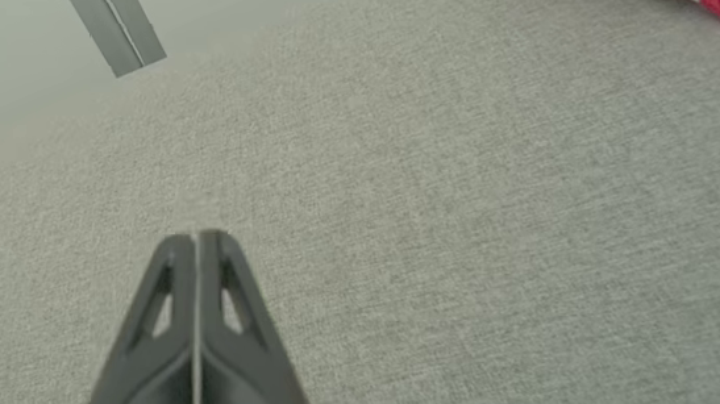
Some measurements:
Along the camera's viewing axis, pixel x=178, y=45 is 79 cm out.
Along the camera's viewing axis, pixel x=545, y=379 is 20 cm out.
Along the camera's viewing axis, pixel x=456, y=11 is 36 cm out.
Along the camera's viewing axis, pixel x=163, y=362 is 8 cm out.
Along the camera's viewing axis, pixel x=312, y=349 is 22 cm out.
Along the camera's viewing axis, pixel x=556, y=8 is 33 cm out.
